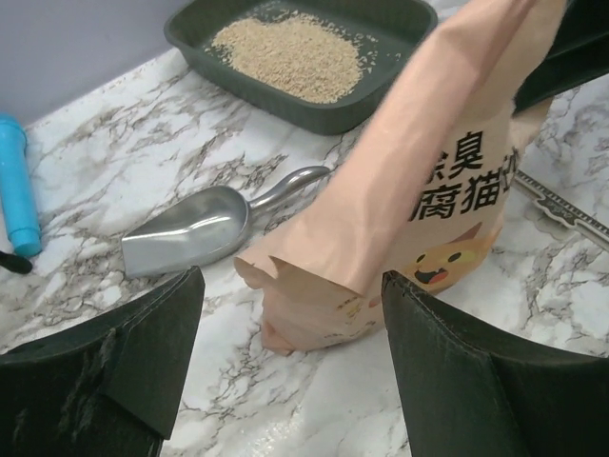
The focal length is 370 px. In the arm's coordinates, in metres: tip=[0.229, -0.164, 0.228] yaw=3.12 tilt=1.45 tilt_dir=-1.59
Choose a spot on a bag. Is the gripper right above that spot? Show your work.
Bag: pixel (460, 167)
Where the gripper would land: (325, 386)
Offset right in the image ≈ 0.086 m
Offset up in the image ≈ 0.071 m
Image right, in the arm's axes = (cos(yaw), sin(yaw)) = (cos(3.12), sin(3.12)) = (-1.000, 0.022)
Image up, in the arm's axes = (-sin(yaw), cos(yaw)) = (-0.022, -1.000)
Move = offset right × image right + offset up × image up = 0.086 × (-1.000, 0.022) + 0.071 × (-0.022, -1.000) = (-0.088, -0.069) m
Goal = tip + move = (0.229, -0.164) + (-0.088, -0.069) = (0.141, -0.233) m
Distance to move = √((-0.088)² + (-0.069)²) = 0.112 m
Lined up (within 0.02 m)? 0.112 ≥ 0.02, so no
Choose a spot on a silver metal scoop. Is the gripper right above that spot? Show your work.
Silver metal scoop: pixel (206, 228)
Where the gripper would land: (325, 386)
Offset right in the image ≈ -0.129 m
Offset up in the image ≈ 0.170 m
Image right, in the arm's axes = (cos(yaw), sin(yaw)) = (cos(3.12), sin(3.12)) = (-1.000, 0.022)
Image up, in the arm's axes = (-sin(yaw), cos(yaw)) = (-0.022, -1.000)
Move = offset right × image right + offset up × image up = -0.129 × (-1.000, 0.022) + 0.170 × (-0.022, -1.000) = (0.125, -0.173) m
Goal = tip + move = (0.229, -0.164) + (0.125, -0.173) = (0.354, -0.337) m
Distance to move = √(0.125² + (-0.173)²) = 0.213 m
Lined up (within 0.02 m)? 0.213 ≥ 0.02, so no
